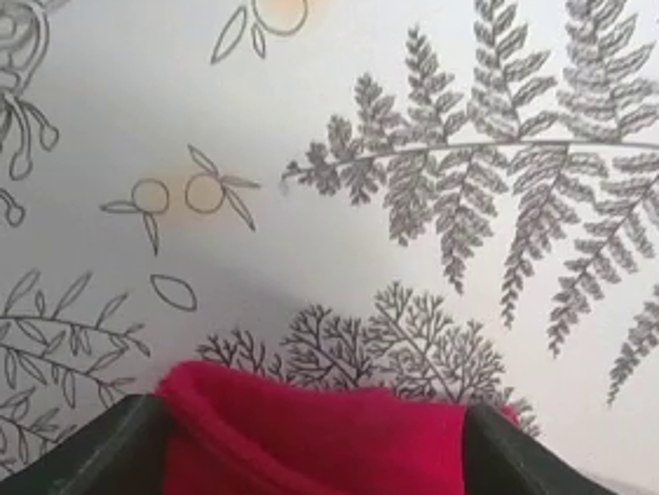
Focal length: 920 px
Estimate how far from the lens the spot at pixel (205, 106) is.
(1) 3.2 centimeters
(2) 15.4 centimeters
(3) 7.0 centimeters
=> (2)
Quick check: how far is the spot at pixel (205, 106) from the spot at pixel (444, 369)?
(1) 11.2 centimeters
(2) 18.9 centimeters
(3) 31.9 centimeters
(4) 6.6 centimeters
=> (4)
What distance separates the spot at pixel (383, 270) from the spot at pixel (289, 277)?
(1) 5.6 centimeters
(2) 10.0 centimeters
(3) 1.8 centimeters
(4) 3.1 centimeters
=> (3)
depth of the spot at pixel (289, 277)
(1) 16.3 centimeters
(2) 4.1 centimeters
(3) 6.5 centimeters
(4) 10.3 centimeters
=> (1)
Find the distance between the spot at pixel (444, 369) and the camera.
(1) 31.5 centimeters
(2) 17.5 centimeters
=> (2)
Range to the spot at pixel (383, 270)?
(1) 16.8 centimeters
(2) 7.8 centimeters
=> (1)
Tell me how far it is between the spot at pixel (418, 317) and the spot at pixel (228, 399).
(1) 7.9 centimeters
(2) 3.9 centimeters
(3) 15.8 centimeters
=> (2)
